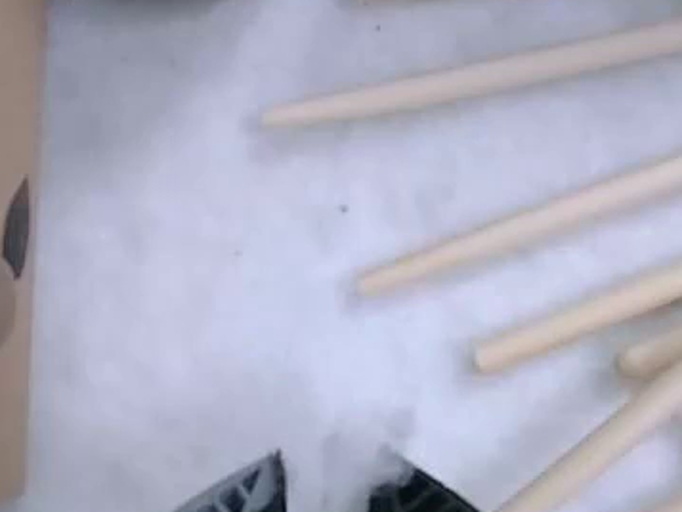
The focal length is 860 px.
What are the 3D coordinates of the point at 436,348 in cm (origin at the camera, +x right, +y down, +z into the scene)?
(1.5, 1.5, 13.8)

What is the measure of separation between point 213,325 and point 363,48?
5.4cm

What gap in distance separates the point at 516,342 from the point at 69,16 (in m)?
0.101

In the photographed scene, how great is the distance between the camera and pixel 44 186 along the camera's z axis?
0.156 metres

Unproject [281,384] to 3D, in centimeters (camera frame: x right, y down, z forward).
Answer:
(-1.0, 2.1, 14.0)

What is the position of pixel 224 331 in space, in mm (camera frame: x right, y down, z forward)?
(-20, 13, 144)

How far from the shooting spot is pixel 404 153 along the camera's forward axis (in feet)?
0.481

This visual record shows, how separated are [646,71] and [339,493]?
3.32 inches

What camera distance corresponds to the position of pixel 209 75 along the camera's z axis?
0.156 meters

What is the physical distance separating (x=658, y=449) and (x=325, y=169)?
70 mm

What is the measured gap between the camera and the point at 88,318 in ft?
0.486

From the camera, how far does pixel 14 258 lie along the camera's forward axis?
0.123 meters

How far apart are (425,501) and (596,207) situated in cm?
5.4

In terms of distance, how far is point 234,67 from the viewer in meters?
0.155

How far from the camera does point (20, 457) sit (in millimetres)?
126

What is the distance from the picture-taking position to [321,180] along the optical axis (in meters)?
0.148

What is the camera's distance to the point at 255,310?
0.472 feet

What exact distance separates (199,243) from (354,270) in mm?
27
